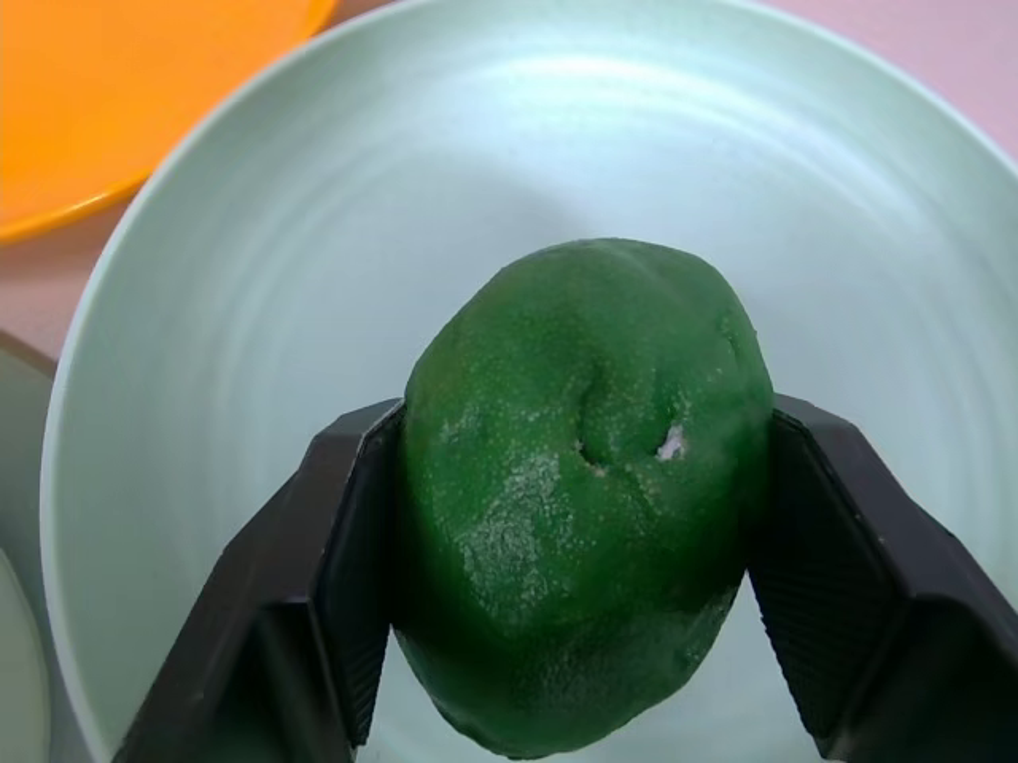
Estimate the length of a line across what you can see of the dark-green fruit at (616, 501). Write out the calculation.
Actual size ≈ 4.4 cm
Opposite edges: (405, 487), (759, 512)
Size in pixels = √((759 − 405)² + (512 − 487)²) = 355 px
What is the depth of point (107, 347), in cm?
11.5
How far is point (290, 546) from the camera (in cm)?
6.1
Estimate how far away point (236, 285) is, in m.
0.128
